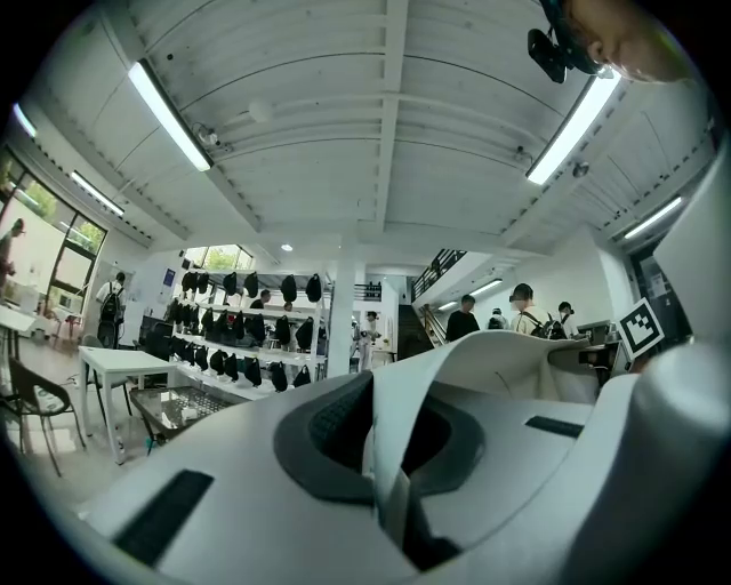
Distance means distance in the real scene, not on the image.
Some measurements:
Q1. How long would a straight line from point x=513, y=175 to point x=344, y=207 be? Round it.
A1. about 2.0 m

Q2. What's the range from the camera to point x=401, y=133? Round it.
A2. about 1.2 m

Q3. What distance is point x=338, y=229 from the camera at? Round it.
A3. about 2.3 m

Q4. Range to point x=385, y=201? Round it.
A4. about 1.8 m

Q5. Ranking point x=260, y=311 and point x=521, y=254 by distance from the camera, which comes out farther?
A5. point x=521, y=254

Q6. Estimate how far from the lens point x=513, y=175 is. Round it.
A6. about 1.3 m

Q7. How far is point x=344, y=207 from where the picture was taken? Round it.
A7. about 2.1 m

